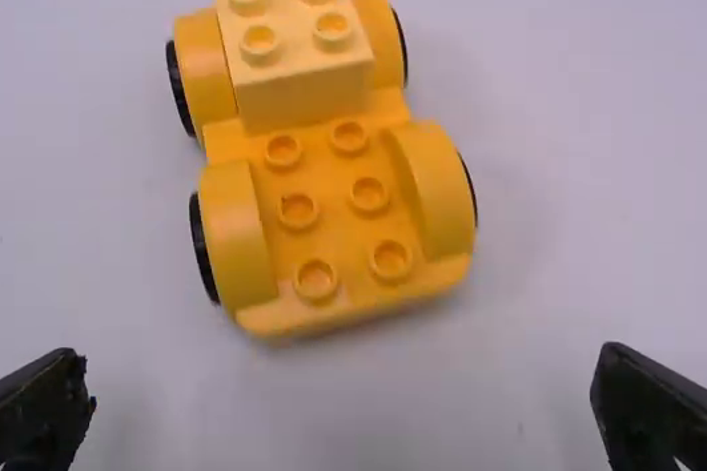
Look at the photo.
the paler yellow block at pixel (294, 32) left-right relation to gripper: Left.
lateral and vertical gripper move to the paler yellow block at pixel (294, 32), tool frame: 1.0 centimetres to the left, 5.2 centimetres up.
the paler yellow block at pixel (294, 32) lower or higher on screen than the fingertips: Higher.
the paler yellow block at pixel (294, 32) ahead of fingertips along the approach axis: 5.1 centimetres.
